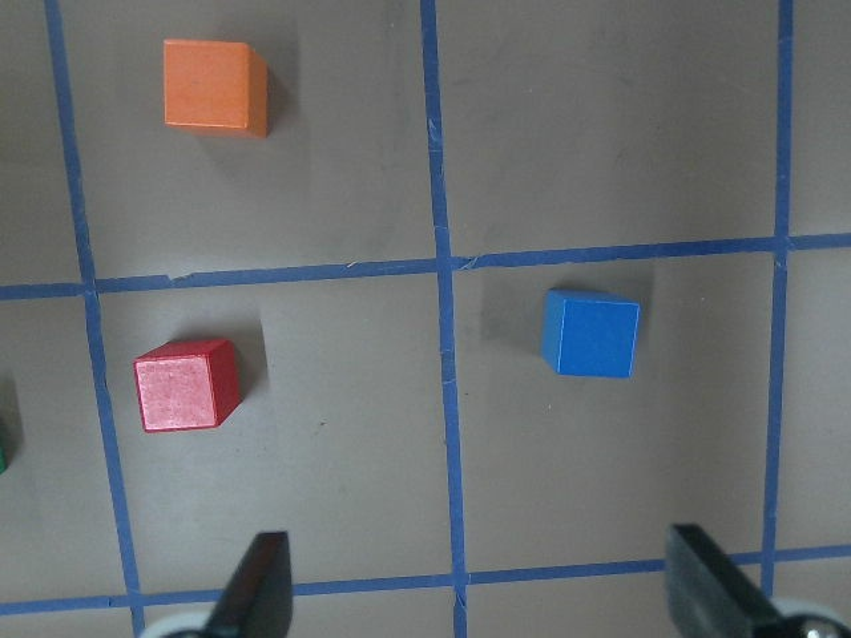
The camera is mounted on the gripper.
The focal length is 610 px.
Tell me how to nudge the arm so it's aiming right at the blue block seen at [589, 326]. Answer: Right 8.8 cm; up 3.3 cm
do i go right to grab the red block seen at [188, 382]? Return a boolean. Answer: False
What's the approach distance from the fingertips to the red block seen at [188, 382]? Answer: Roughly 22.6 cm
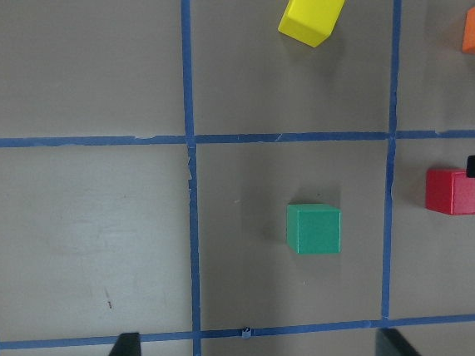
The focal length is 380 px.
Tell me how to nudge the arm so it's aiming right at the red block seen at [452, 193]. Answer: Right 24.2 cm; up 3.7 cm
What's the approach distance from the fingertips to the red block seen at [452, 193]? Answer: Roughly 27.3 cm
